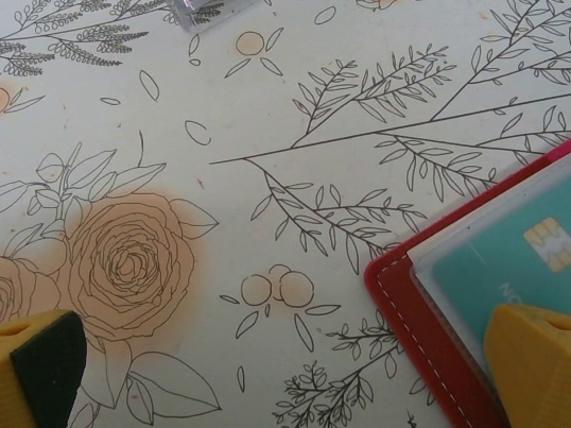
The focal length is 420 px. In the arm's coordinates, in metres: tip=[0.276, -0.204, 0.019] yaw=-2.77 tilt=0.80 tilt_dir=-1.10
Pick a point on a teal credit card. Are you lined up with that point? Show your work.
Teal credit card: pixel (550, 255)
Going straight down, the gripper lands at: (290, 328)
Gap right in the image ≈ 0.062 m
Gap up in the image ≈ 0.016 m
Image right, in the arm's axes = (cos(yaw), sin(yaw)) = (cos(-2.77), sin(-2.77)) = (-0.932, -0.363)
Image up, in the arm's axes = (-sin(yaw), cos(yaw)) = (0.363, -0.932)
Move = gap right * image right + gap up * image up = 0.062 * (-0.932, -0.363) + 0.016 * (0.363, -0.932) = (-0.052, -0.037) m
Goal = tip + move = (0.276, -0.204) + (-0.052, -0.037) = (0.224, -0.241) m
Length of the move = sqrt((-0.052)^2 + (-0.037)^2) = 0.064 m
Lined up (within 0.02 m)? 0.064 >= 0.02, so no
